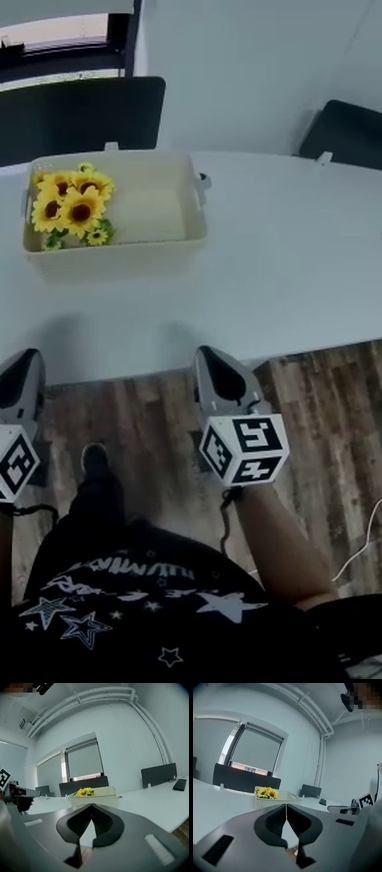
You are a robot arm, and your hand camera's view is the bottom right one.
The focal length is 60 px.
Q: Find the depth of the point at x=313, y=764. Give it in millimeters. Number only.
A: 1279
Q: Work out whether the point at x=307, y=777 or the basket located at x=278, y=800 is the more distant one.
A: point at x=307, y=777
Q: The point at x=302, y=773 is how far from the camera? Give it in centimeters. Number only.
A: 106.8
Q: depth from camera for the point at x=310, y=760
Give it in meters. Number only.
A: 1.181
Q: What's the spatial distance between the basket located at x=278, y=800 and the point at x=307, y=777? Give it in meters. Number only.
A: 0.997
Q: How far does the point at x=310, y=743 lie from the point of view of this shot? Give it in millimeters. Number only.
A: 1164
